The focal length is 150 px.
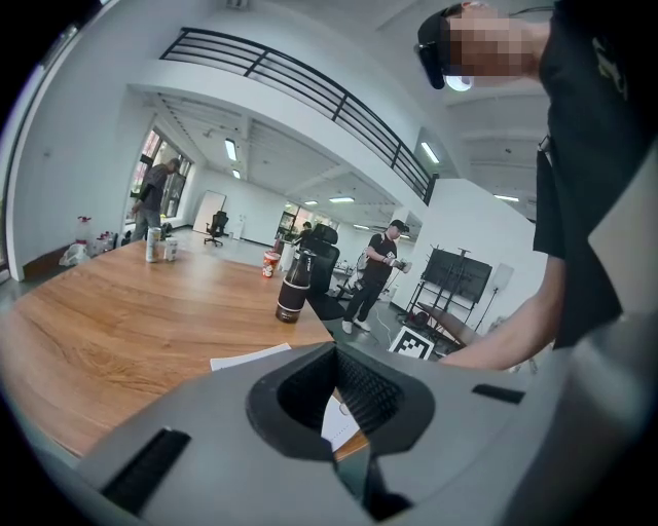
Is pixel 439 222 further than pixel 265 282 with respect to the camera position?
Yes

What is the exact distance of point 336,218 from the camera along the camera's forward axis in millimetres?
5359

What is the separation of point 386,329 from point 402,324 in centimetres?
70.8

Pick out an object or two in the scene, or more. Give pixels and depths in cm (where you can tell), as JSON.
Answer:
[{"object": "bottle", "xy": [293, 288], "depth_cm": 48.0}, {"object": "book", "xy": [339, 420]}]

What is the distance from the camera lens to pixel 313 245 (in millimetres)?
1703

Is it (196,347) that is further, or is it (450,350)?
(450,350)

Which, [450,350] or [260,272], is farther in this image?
[450,350]

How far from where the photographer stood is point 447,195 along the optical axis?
10.365 ft

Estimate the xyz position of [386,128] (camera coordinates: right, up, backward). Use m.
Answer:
(1.107, 2.791, -2.497)

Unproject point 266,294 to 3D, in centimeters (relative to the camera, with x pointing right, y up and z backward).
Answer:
(-29.4, -13.7, -66.0)

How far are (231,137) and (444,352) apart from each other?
20.106 feet

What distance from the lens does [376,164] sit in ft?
8.338

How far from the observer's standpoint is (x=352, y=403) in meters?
0.080

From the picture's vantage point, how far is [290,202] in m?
5.389

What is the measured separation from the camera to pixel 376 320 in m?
2.829

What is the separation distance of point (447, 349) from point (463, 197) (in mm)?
3300

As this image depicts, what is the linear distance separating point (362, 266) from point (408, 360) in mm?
2133

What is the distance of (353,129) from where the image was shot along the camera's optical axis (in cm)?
230.6
